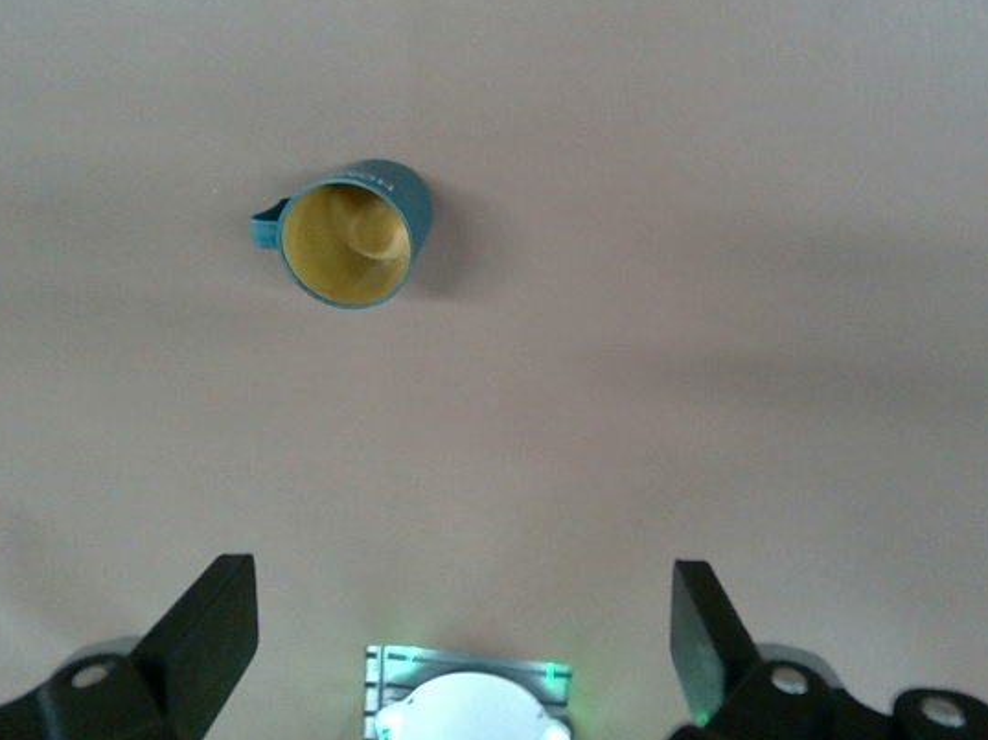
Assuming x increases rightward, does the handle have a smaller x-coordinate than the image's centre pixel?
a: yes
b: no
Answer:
a
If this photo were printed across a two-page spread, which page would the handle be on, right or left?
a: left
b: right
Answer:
a
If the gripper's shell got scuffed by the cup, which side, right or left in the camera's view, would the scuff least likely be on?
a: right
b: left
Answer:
a
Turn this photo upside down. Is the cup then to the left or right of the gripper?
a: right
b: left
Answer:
a
